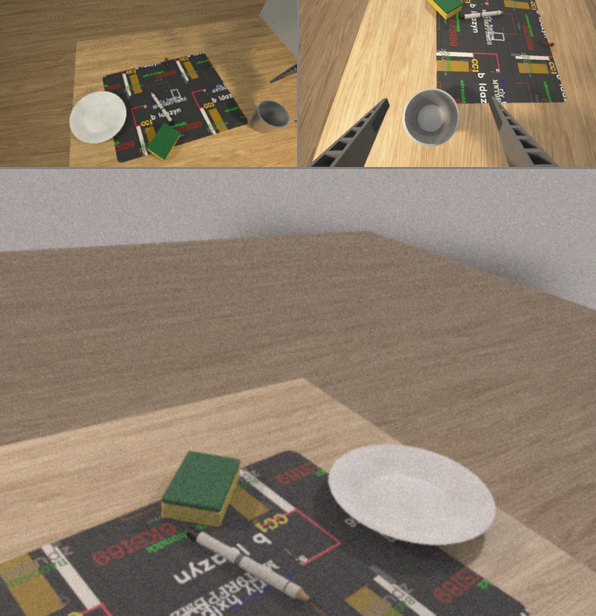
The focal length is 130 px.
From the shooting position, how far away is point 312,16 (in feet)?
4.273

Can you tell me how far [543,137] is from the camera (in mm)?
289

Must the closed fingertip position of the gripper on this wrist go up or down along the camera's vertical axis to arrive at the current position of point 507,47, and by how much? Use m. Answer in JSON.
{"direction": "up", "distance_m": 0.118}

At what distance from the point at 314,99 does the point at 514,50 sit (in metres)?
1.514

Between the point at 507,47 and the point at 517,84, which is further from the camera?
the point at 507,47

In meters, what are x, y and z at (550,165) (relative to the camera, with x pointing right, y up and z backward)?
(0.056, -0.045, -0.069)

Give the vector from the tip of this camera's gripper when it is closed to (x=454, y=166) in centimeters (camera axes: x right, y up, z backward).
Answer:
(2.4, -14.2, -11.3)

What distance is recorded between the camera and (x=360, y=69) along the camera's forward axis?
279mm

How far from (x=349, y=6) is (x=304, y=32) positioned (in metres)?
0.494

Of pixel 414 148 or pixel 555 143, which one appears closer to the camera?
pixel 414 148

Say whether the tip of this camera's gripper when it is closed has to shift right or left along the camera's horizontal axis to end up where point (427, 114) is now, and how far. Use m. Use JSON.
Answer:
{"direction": "left", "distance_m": 0.033}

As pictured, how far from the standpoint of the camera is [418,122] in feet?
0.844

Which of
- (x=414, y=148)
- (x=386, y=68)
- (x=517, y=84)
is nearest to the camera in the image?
(x=414, y=148)

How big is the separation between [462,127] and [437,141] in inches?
3.77

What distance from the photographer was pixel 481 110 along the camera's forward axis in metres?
0.287

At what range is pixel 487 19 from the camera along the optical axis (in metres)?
0.373

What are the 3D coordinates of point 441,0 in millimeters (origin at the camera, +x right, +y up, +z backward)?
(-15, 219, -337)

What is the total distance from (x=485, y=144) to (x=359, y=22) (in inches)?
65.95

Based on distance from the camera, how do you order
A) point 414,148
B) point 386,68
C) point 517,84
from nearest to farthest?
point 414,148 → point 386,68 → point 517,84

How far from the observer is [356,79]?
10.67 inches

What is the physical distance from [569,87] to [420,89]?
38.9cm

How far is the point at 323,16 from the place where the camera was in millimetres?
1319

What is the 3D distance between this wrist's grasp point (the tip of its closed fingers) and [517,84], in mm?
264

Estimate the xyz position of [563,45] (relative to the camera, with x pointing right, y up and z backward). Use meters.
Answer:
(0.349, 0.116, -0.384)

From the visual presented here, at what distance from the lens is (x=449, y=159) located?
0.249 m

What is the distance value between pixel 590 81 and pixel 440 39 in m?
0.433
